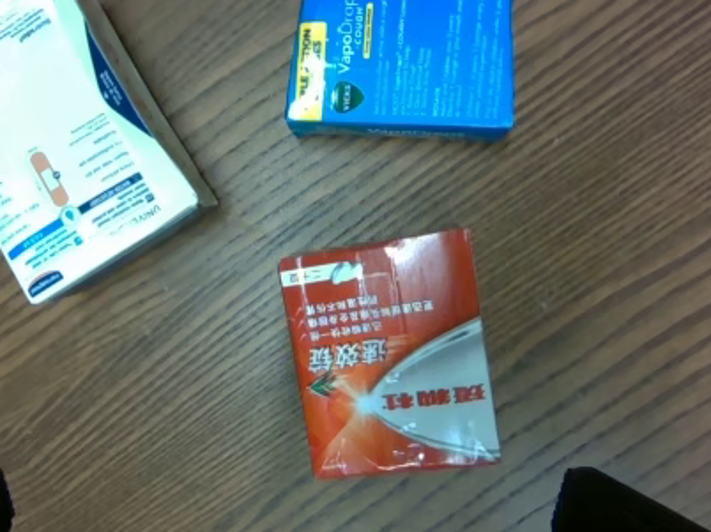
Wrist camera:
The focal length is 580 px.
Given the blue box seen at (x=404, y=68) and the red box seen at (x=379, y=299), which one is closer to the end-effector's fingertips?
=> The red box
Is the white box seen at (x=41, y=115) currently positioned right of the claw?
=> No
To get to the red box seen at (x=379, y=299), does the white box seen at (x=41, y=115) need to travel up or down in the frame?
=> Down
